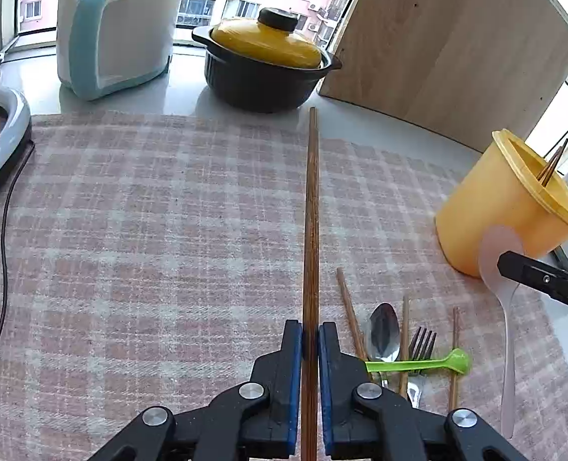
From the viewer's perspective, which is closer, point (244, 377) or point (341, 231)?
point (244, 377)

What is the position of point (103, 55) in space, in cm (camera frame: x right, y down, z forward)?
(-19.8, -19.2, 25.4)

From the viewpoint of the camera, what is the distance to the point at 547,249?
0.248 m

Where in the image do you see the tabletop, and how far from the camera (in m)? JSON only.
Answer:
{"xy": [131, 247], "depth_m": 0.213}

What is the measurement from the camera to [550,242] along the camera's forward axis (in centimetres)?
23.4

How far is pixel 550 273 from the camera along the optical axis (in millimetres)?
141

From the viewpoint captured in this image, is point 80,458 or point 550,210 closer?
point 80,458

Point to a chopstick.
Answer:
[312,237]

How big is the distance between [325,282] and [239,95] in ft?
0.809

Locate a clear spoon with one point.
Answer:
(505, 287)

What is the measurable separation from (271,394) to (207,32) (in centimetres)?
39.2

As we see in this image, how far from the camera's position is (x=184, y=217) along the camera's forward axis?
244mm

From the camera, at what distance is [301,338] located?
0.351 ft

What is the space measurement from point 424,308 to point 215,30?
1.264 feet

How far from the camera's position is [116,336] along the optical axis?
0.172 metres

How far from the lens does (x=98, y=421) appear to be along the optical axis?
0.135 metres

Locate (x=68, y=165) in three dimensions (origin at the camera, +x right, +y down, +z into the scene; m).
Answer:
(-0.205, -0.065, 0.238)

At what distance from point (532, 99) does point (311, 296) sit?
0.741 m

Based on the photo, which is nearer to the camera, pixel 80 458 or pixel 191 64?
pixel 80 458

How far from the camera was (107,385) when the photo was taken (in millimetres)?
151
